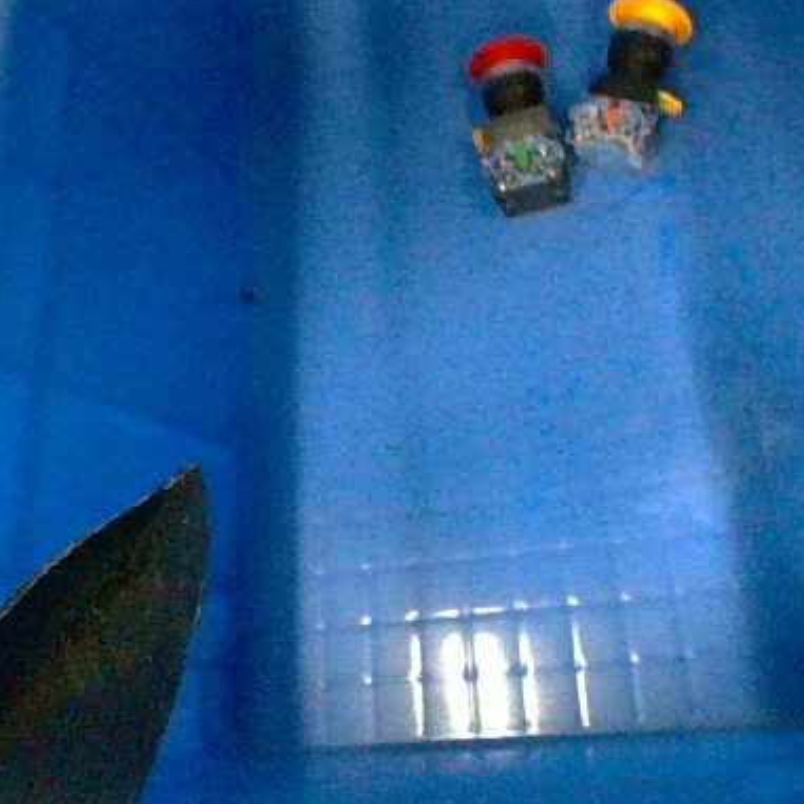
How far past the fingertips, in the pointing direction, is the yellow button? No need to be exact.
Roughly 325 mm.
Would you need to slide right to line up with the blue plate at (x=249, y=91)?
I don't see any blue plate in this image.
